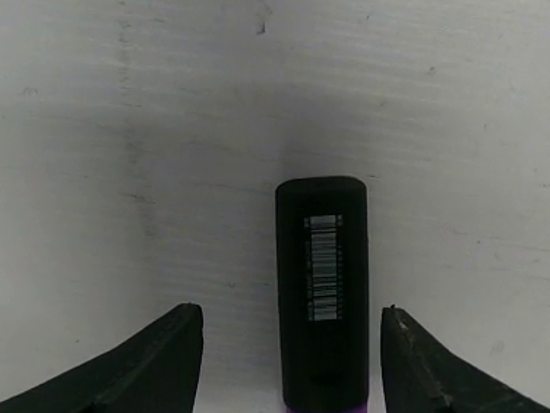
Estimate depth: pixel (204, 309). Reply in plain English.
=> Somewhere near 0.176 metres.
Estimate how far from the lens pixel (496, 18) is. Reply in plain English.
=> It's 0.139 metres away.
i need the depth for pixel (280, 361)
Reply in plain English.
=> About 0.186 metres.
Judging from the image, how far is pixel (300, 148) from pixel (204, 309)? Reply in plain English.
=> It comes to 0.059 metres.
Pixel (514, 22) closer than 0.09 metres to the lens? Reply YES or NO.
=> NO
In this picture, how far from the camera is pixel (300, 148)? Reply in plain English.
=> About 0.154 metres.
If you measured from the camera, how much farther would pixel (138, 229) be than pixel (29, 16)? Reply in plain English.
=> It's 0.025 metres farther away.
